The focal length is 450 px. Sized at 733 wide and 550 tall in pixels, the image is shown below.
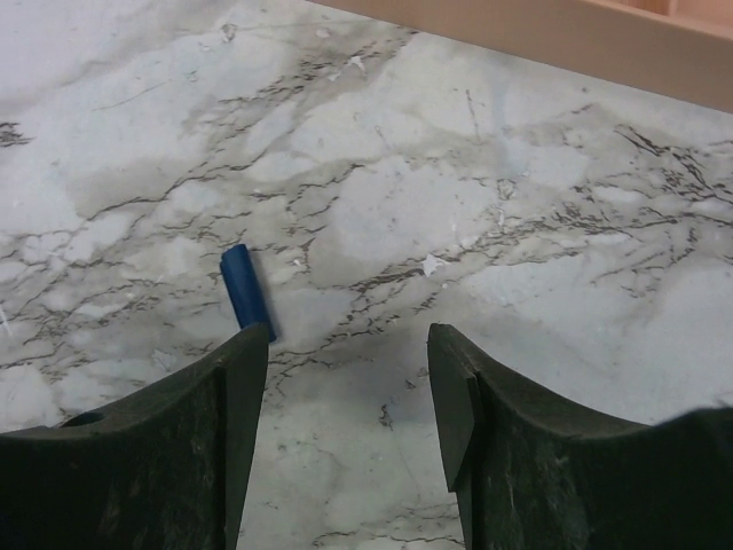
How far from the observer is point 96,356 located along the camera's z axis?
0.197m

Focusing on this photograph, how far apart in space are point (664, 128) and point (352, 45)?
133mm

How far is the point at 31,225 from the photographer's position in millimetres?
200

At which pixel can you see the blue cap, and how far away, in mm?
[245,293], 183 mm

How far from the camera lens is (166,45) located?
0.642 feet

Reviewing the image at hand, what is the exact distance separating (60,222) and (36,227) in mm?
12

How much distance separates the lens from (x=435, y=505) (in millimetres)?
186

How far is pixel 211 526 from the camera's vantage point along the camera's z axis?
9.2 cm

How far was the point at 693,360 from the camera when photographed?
7.02 inches

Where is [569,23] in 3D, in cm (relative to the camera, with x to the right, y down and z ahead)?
(7.0, -8.8, 15.5)

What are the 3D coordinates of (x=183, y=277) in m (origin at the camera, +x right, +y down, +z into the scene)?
(-0.080, 0.000, 0.194)

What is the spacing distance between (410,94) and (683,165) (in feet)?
0.373

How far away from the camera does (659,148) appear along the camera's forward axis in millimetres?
180

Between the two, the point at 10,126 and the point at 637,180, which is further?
the point at 10,126

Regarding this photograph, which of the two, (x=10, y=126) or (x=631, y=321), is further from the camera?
(x=10, y=126)

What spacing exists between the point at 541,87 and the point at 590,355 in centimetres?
11.1

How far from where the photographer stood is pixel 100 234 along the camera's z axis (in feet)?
0.647
